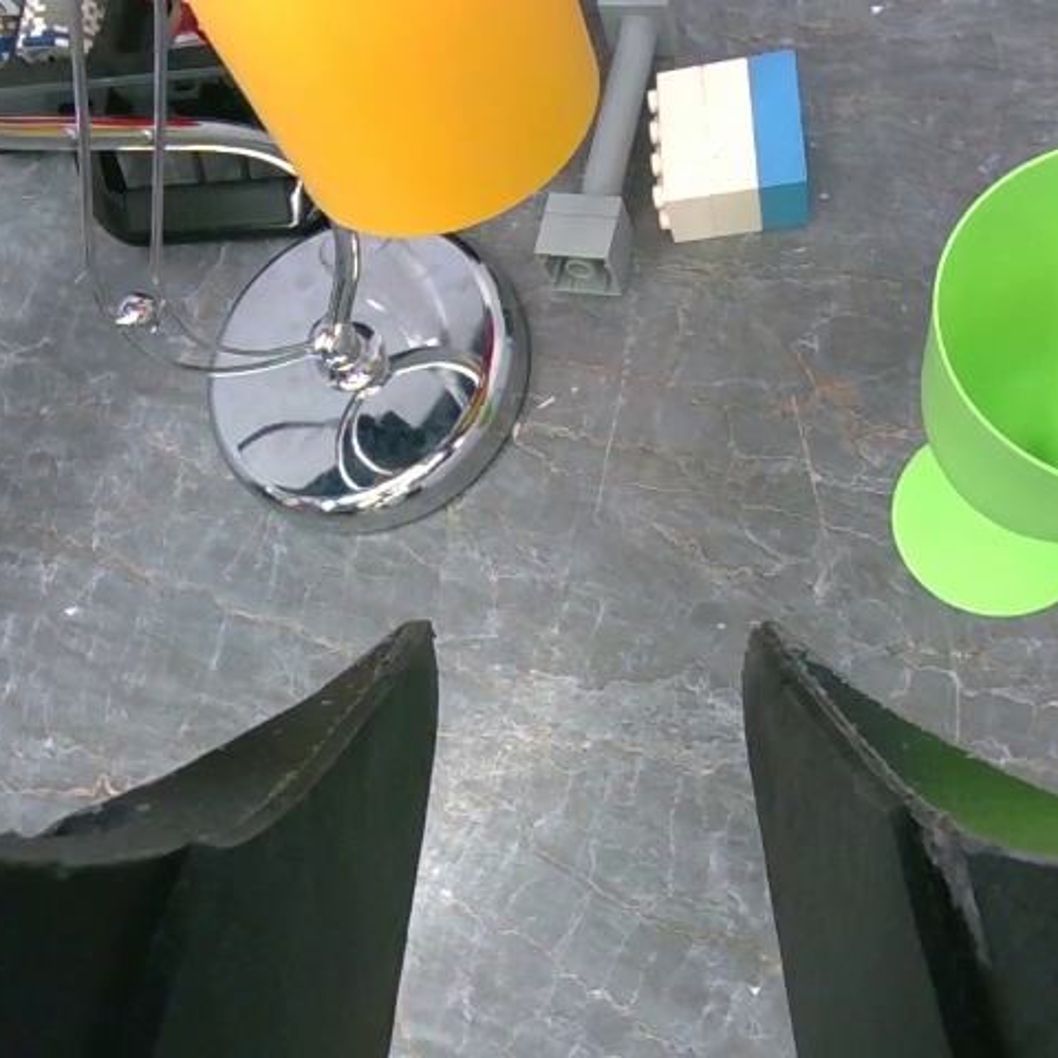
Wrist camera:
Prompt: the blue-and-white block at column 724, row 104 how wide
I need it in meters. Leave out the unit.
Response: 0.059

